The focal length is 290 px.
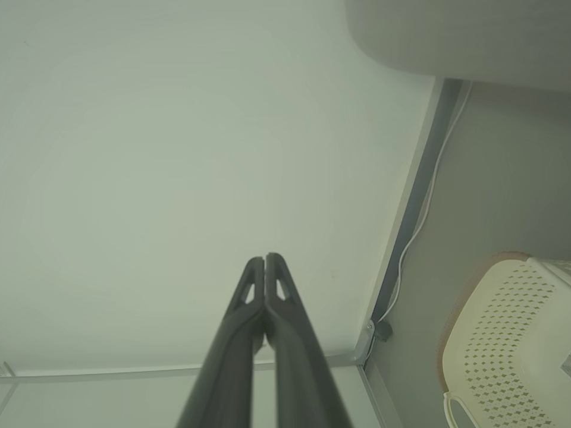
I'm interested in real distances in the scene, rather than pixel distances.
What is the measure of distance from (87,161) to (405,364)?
1.054 metres

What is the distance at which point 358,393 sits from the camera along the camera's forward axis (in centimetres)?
98.9

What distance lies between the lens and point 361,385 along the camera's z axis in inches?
40.09

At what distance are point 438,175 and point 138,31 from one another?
0.760m

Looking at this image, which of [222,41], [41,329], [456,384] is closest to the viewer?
[456,384]

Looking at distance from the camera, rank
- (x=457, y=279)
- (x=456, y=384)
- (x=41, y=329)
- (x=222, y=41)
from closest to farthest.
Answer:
(x=456, y=384) < (x=222, y=41) < (x=457, y=279) < (x=41, y=329)

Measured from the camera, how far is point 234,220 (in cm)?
78.0

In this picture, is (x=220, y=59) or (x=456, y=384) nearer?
(x=456, y=384)

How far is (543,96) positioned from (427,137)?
0.258m

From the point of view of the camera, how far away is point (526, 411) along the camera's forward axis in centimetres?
47.4

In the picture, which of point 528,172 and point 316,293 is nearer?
point 528,172

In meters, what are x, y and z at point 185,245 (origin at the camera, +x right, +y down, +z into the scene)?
(-0.278, 0.084, 0.782)

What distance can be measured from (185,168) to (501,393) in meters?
0.771

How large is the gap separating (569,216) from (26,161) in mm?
1045

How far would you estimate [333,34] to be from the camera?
63.5cm

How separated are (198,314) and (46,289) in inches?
17.34

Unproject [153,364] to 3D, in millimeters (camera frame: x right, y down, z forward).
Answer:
(-472, 531, 963)

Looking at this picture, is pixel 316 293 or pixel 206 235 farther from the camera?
pixel 316 293

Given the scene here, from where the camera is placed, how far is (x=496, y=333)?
20.41 inches

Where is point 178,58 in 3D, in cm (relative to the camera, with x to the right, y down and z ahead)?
(-21.7, -31.3, 59.1)

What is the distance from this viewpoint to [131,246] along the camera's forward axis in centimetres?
75.3

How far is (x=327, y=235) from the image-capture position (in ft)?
2.822

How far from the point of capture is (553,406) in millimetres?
463
